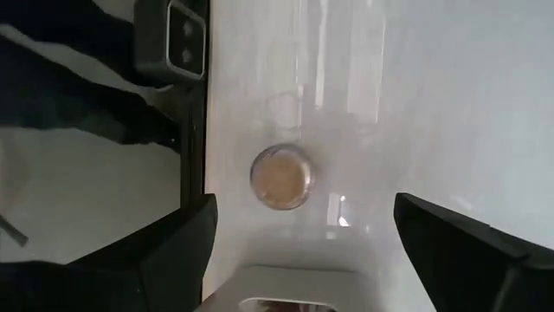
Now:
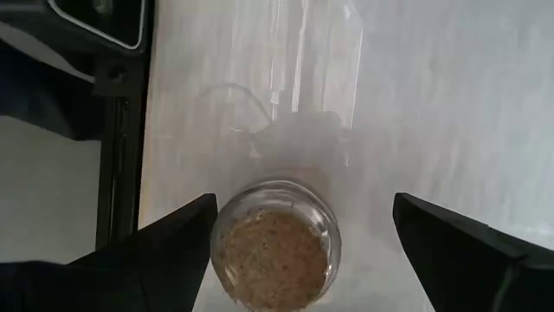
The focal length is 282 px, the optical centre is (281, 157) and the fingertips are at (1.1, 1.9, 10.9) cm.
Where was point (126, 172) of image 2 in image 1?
[196, 152]
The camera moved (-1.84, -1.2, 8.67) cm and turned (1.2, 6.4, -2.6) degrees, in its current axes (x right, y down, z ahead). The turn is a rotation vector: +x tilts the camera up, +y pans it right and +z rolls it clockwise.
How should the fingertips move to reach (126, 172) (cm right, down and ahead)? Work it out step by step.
Match in image 1: (196, 152)
Lens distortion: small
Without the rotation = (196, 152) rotated by (-1.2, -6.4, 2.6) degrees = (161, 153)
Shift in x = 161 − 126 = 35 px
Pixels from centre = 161 − 281 = -120 px
Depth = (focal length × move right − pixels from centre × move ahead) / shift = (282 × (-1.84) − (-120) × 8.67) / 35 = (-518.88 − (-1040.4)) / 35 = 521.52 / 35 = 14.9 cm
Right of the camera = (x − centre x) × depth / focal length = (126 − 281) × 14.9 / 282 = -8.2 cm
Down from the camera = (y − centre y) × depth / focal length = (172 − 157) × 14.9 / 282 = 0.8 cm
Offset = (right, down, depth) − fingertips = (-8.2, 0.8, 14.9) − (1.1, 1.9, 10.9) = (-9.3, -1.1, 4.0) cm
Between the fingers? no
